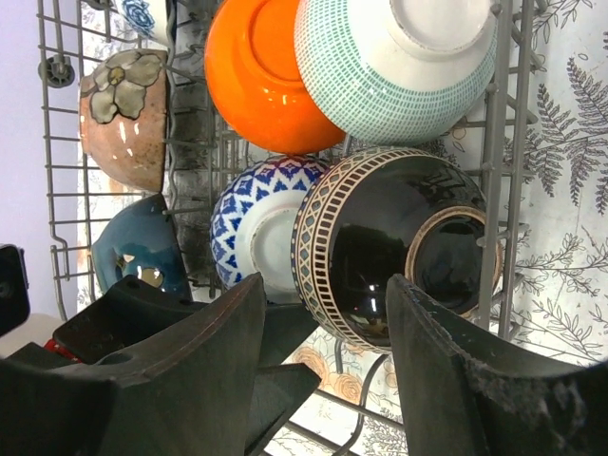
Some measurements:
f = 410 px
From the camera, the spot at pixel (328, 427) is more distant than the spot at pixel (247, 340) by 22 cm.
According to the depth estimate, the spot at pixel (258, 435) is 17 cm from the camera.
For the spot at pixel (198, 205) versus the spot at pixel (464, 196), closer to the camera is the spot at pixel (464, 196).
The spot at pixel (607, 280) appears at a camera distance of 20 cm.
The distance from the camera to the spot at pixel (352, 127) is 22 cm.
